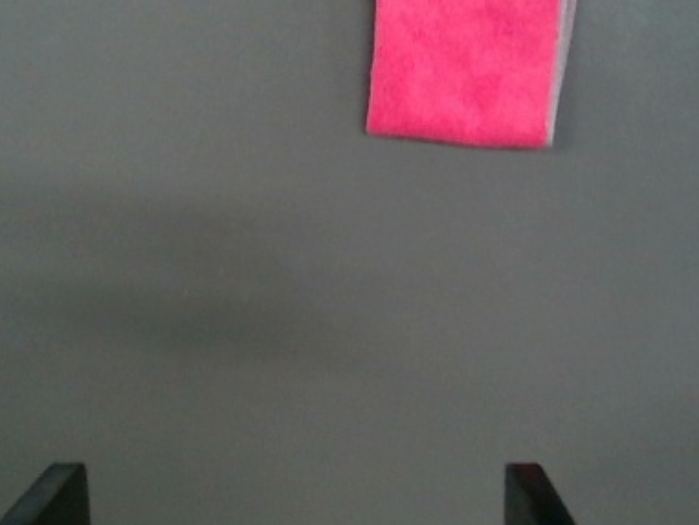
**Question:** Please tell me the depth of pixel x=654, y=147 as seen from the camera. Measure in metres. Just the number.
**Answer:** 0.460

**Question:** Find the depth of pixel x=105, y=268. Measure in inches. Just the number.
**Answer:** 20.7

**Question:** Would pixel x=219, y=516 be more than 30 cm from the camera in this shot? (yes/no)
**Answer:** Yes.

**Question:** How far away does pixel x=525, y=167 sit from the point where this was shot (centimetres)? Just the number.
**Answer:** 47.2

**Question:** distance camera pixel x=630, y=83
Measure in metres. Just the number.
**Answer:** 0.451

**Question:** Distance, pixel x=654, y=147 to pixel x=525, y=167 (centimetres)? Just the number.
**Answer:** 8.2

